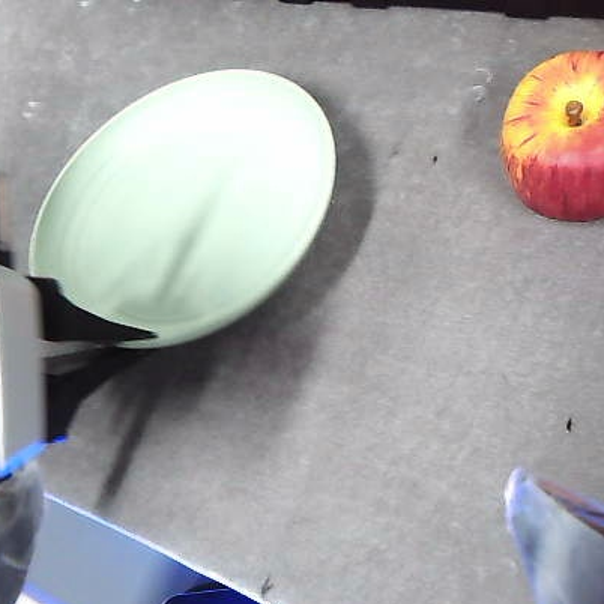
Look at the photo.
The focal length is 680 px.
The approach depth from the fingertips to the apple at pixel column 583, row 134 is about 7.4 inches.
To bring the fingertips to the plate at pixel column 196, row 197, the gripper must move 2.1 inches to the left, 0.5 inches up and 12.8 inches forward.
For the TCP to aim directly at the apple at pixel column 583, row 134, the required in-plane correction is 5.1 inches to the right and 2.2 inches up.
